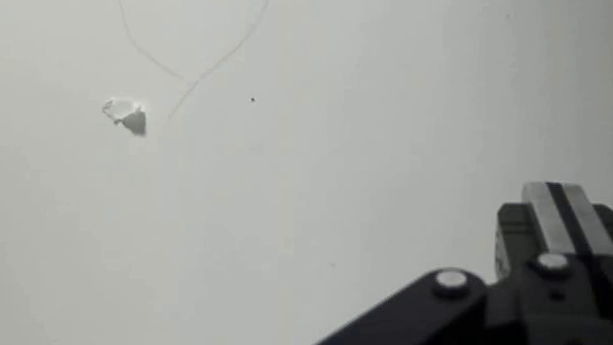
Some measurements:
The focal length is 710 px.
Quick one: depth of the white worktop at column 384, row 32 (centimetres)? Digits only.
28.4

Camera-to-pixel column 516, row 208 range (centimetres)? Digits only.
15.6

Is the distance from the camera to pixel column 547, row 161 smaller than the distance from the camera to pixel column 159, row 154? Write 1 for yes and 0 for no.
1

